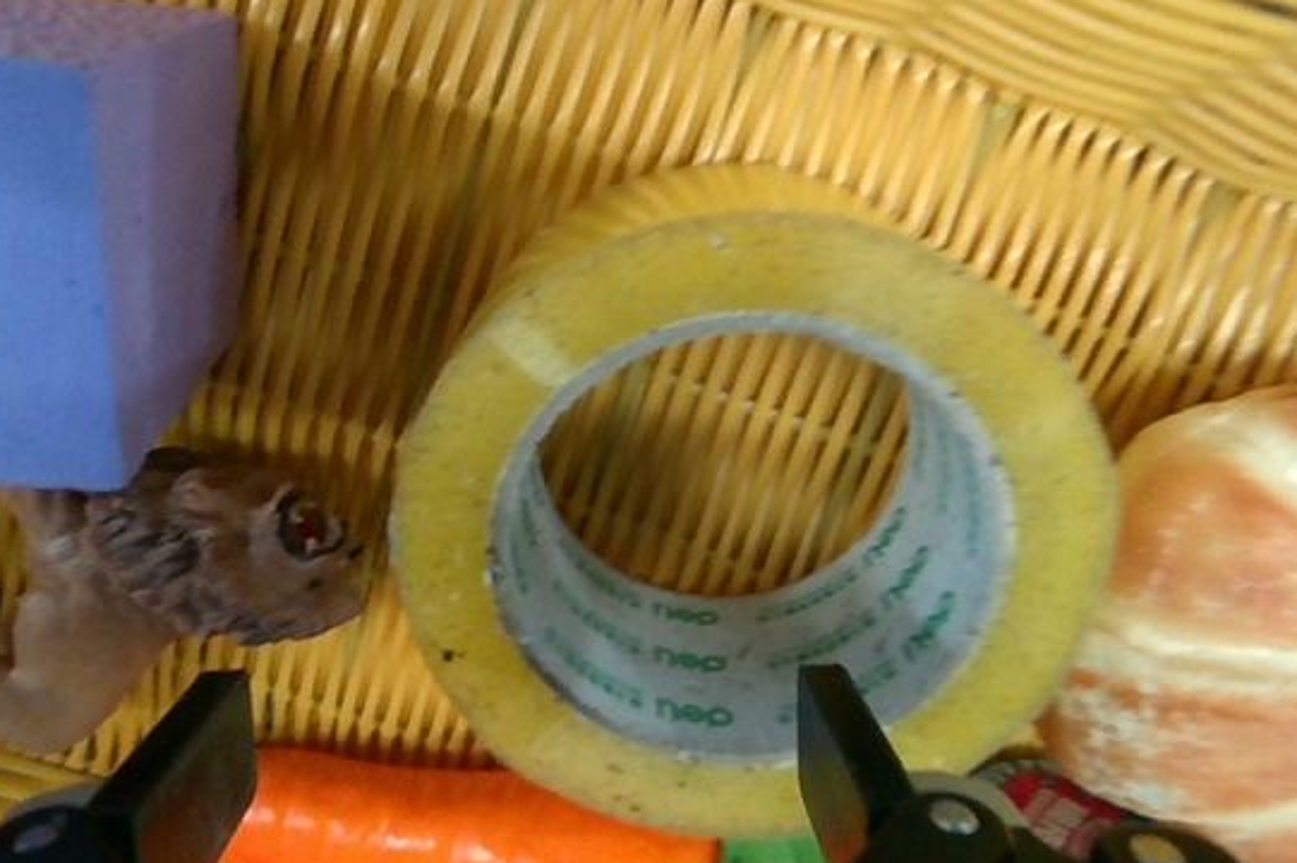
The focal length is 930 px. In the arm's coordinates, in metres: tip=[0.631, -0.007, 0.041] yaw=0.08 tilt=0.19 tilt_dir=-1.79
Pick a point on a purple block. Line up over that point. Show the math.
Purple block: at (32, 267)
Where the gripper would land: (527, 679)
Offset right in the picture ≈ -0.061 m
Offset up in the picture ≈ 0.079 m
Picture right, in the arm's axes = (cos(yaw), sin(yaw)) = (cos(0.08), sin(0.08)) = (0.997, 0.080)
Picture up, in the arm's axes = (-sin(yaw), cos(yaw)) = (-0.080, 0.997)
Move = offset right · picture right + offset up · picture up = -0.061 · (0.997, 0.080) + 0.079 · (-0.080, 0.997) = (-0.067, 0.074) m
Goal = tip + move = (0.631, -0.007) + (-0.067, 0.074) = (0.564, 0.067) m
Length of the move = √((-0.067)² + 0.074²) = 0.100 m
Lined up to begin with (within 0.02 m)? 0.100 ≥ 0.02, so no
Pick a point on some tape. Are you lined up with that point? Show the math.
Tape: at (643, 698)
Where the gripper would land: (527, 679)
Offset right in the picture ≈ 0.020 m
Offset up in the picture ≈ -0.009 m
Picture right, in the arm's axes = (cos(yaw), sin(yaw)) = (cos(0.08), sin(0.08)) = (0.997, 0.080)
Picture up, in the arm's axes = (-sin(yaw), cos(yaw)) = (-0.080, 0.997)
Move = offset right · picture right + offset up · picture up = 0.020 · (0.997, 0.080) + (-0.009) · (-0.080, 0.997) = (0.021, -0.007) m
Goal = tip + move = (0.631, -0.007) + (0.021, -0.007) = (0.652, -0.014) m
Length of the move = √(0.021² + (-0.007)²) = 0.022 m
Lined up (within 0.02 m)? 0.022 ≥ 0.02, so no
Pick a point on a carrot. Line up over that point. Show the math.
Carrot: at (399, 840)
Where the gripper would land: (527, 679)
Offset right in the picture ≈ -0.031 m
Offset up in the picture ≈ -0.054 m
Picture right, in the arm's axes = (cos(yaw), sin(yaw)) = (cos(0.08), sin(0.08)) = (0.997, 0.080)
Picture up, in the arm's axes = (-sin(yaw), cos(yaw)) = (-0.080, 0.997)
Move = offset right · picture right + offset up · picture up = -0.031 · (0.997, 0.080) + (-0.054) · (-0.080, 0.997) = (-0.027, -0.056) m
Goal = tip + move = (0.631, -0.007) + (-0.027, -0.056) = (0.604, -0.063) m
Length of the move = √((-0.027)² + (-0.056)²) = 0.062 m
Lined up to begin with (within 0.02 m)? 0.062 ≥ 0.02, so no
